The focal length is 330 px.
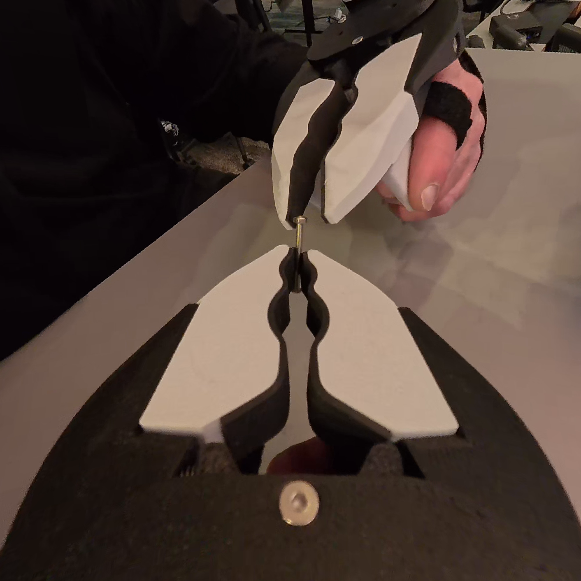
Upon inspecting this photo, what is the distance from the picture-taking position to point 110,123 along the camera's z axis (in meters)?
0.271

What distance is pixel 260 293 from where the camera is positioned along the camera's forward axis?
0.101 metres

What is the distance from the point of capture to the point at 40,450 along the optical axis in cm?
20.9

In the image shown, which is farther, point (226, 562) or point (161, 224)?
point (161, 224)

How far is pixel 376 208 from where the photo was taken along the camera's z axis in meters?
0.280

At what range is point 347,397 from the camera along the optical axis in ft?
0.235

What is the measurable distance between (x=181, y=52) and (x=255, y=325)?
346mm

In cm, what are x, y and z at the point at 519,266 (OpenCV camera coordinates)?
(15.6, -1.8, 22.2)

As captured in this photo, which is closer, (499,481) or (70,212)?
(499,481)

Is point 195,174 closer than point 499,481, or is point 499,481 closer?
point 499,481

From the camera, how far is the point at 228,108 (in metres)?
0.364

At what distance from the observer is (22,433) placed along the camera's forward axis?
0.714 feet

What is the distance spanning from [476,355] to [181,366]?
0.579 ft

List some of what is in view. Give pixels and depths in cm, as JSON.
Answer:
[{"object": "grey table", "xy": [545, 260], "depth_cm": 22.0}, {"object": "small screw", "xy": [298, 239], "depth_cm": 13.6}]

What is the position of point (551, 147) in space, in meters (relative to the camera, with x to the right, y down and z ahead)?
(0.236, -0.130, 0.286)

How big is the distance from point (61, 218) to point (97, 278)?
5.9cm

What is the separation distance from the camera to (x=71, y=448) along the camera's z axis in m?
0.064

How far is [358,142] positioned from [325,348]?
8.2 centimetres
